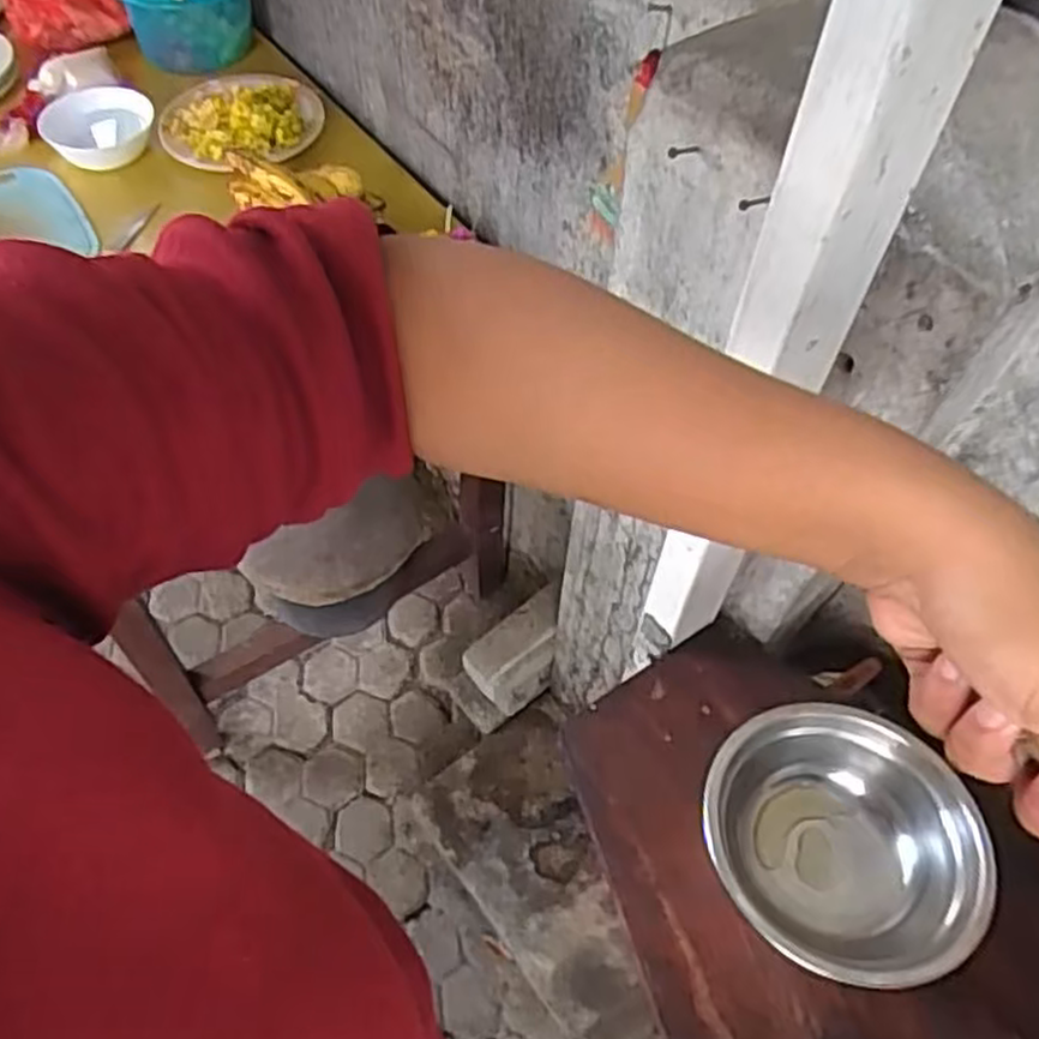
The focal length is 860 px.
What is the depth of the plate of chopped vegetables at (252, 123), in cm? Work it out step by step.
Endpoints: (158, 137), (324, 107)
True size ~ 22.4 cm
Apparent size = sqrt((324 - 158)**2 + (137 - 107)**2) = 169 px
Distance = focal length * true size / apparent size = 860 * 22.4 / 169 = 114.0 cm
